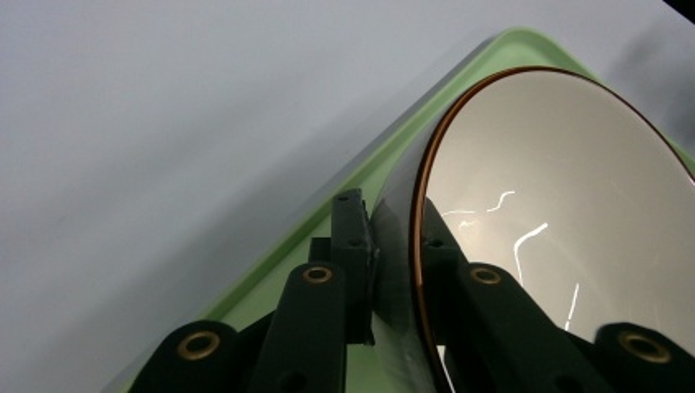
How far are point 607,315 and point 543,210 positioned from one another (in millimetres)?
56

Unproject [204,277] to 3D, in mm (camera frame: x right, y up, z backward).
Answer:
(-65, -37, -161)

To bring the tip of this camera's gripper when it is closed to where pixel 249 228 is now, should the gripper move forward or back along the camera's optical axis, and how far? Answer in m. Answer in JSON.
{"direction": "forward", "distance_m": 0.061}

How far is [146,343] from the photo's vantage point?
14.7 centimetres

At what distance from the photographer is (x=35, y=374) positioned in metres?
0.134

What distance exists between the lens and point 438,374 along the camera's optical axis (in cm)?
6.4

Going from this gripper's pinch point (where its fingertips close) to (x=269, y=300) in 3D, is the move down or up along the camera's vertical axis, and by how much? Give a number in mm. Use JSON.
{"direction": "down", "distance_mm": 40}

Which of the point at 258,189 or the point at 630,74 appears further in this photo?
the point at 630,74

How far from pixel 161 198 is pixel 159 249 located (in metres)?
0.025

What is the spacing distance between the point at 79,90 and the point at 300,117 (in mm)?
112

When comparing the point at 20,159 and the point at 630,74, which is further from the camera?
the point at 630,74

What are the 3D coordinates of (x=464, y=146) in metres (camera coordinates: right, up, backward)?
(0.049, 0.021, -0.148)

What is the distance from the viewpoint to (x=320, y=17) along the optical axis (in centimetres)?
23.9

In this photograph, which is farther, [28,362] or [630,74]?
[630,74]

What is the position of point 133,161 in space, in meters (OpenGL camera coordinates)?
(-0.104, 0.017, -0.172)

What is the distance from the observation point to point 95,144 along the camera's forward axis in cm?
17.1

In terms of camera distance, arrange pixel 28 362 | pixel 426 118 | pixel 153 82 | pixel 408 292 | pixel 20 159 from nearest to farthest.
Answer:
pixel 408 292 < pixel 28 362 < pixel 20 159 < pixel 153 82 < pixel 426 118

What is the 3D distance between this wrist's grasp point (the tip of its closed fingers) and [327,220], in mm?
71

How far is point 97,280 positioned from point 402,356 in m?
0.139

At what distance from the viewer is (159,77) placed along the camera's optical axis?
0.192 metres

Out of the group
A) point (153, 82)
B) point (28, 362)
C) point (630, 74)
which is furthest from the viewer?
point (630, 74)

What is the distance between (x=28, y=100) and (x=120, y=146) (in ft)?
0.157

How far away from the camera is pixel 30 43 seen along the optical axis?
181 mm

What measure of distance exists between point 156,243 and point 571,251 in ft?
0.652

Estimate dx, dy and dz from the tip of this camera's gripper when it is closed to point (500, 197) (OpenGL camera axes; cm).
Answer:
(6.5, 0.7, -5.8)

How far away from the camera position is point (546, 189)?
171 millimetres

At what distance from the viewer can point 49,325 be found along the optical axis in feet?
0.462
